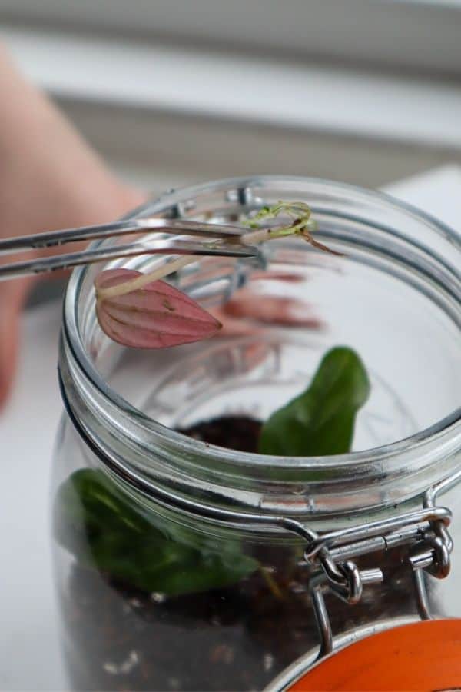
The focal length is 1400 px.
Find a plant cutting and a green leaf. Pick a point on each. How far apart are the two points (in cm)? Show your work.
Plant cutting: at (170, 307), depth ~ 30.4 cm
Green leaf: at (137, 541), depth ~ 33.0 cm
Offset across the image ~ 5.5 cm
Depth offset = 33.0 - 30.4 = 2.6 cm
Distance = sqrt(offset across the image**2 + depth offset**2) = sqrt(5.5**2 + 2.6**2) = 6.1 cm
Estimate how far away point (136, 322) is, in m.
0.305
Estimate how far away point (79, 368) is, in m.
0.307
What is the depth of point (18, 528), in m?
0.433
